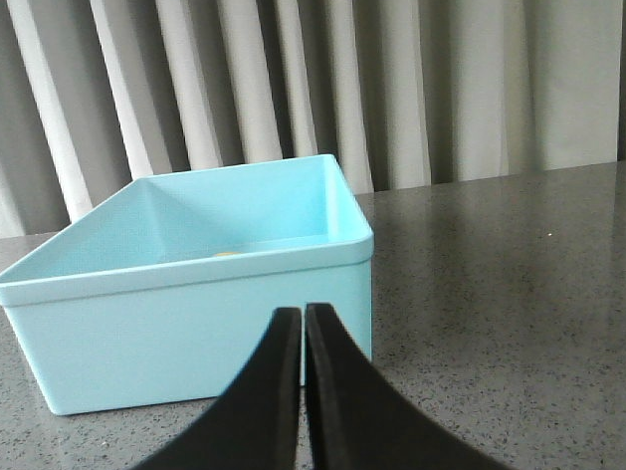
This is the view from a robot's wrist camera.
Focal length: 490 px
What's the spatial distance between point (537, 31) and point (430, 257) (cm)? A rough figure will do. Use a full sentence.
Point (430, 257) lies at a distance from point (537, 31) of about 44 centimeters.

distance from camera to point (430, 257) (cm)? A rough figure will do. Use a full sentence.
In this image, the depth of point (430, 257) is roughly 51 centimeters.

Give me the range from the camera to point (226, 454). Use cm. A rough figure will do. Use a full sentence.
The depth of point (226, 454) is 6 centimeters.

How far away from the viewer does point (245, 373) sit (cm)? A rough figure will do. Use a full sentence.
In camera coordinates, point (245, 373) has a depth of 8 centimeters.

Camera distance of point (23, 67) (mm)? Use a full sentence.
From where the picture was taken, point (23, 67) is about 728 millimeters away.

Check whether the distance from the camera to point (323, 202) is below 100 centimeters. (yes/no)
yes

